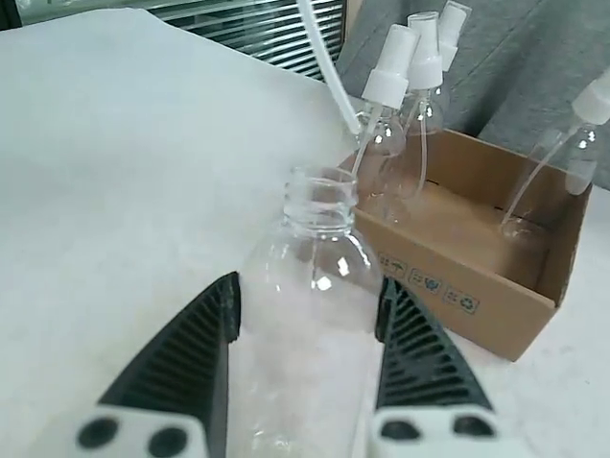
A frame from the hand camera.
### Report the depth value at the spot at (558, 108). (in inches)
15 in

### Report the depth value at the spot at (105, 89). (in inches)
19 in

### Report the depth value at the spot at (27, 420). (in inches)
8 in

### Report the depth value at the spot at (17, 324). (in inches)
10 in

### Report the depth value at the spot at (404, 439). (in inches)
3 in

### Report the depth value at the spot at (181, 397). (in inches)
3 in

